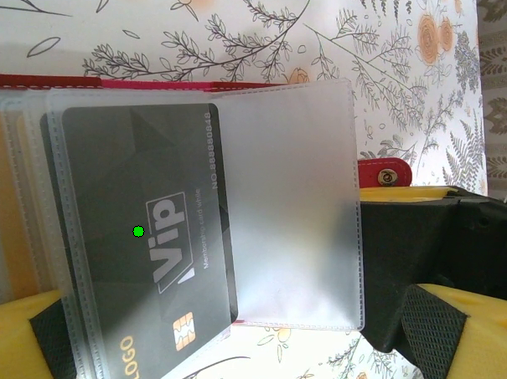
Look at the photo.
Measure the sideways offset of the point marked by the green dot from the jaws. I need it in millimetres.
30 mm to the left.
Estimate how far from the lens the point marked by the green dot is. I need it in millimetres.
About 89 mm.
